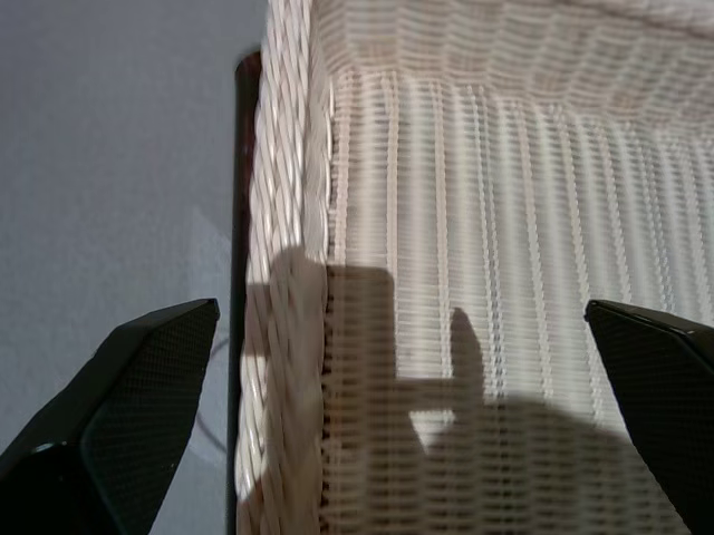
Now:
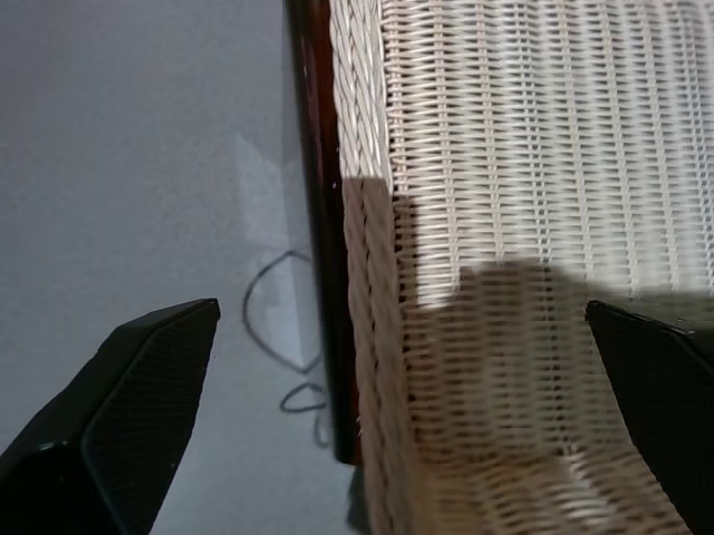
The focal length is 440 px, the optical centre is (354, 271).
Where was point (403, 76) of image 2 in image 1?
[351, 170]
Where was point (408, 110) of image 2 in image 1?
[354, 204]
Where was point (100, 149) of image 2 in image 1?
[46, 209]
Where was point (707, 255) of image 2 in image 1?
hidden
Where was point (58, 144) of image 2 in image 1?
out of view
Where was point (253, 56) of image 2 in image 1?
[223, 134]
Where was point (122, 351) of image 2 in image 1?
on the gripper
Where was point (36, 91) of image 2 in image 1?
out of view
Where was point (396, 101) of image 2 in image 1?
[341, 196]
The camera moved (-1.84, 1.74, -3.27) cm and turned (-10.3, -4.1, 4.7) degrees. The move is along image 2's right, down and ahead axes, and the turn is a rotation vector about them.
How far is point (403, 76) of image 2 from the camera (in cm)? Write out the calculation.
In image 1: (351, 170)
Lens distortion: small
Without the rotation = (351, 170) rotated by (10.3, 4.1, -4.7) degrees = (371, 81)
Disparity in x = 371 - 403 = -32 px
Pixels from centre = 371 - 354 = 17 px
Depth = (focal length · move right - pixels from centre · move ahead) / disparity = (440 · (-1.84) - 17 · (-3.27)) / (-32) = (-809.6 - (-55.59)) / (-32) = -754.01 / (-32) = 23.6 cm
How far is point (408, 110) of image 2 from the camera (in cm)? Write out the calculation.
In image 1: (354, 204)
Lens distortion: small
Without the rotation = (354, 204) rotated by (10.3, 4.1, -4.7) degrees = (377, 119)
Disparity in x = 377 - 408 = -31 px
Pixels from centre = 377 - 354 = 23 px
Depth = (focal length · move right - pixels from centre · move ahead) / disparity = (440 · (-1.84) - 23 · (-3.27)) / (-31) = (-809.6 - (-75.21)) / (-31) = -734.39 / (-31) = 23.7 cm
